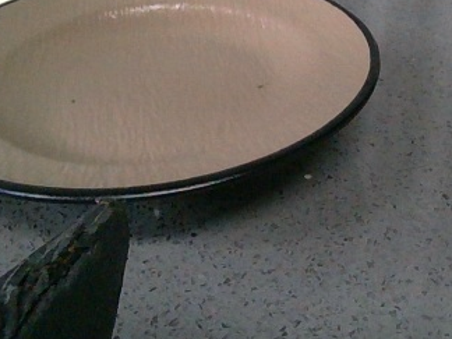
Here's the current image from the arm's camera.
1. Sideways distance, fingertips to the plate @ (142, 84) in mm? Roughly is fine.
left: 93
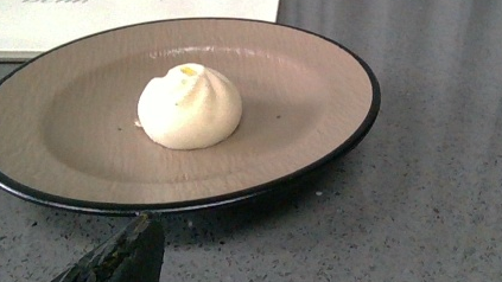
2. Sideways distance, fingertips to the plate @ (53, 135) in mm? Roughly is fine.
left: 147
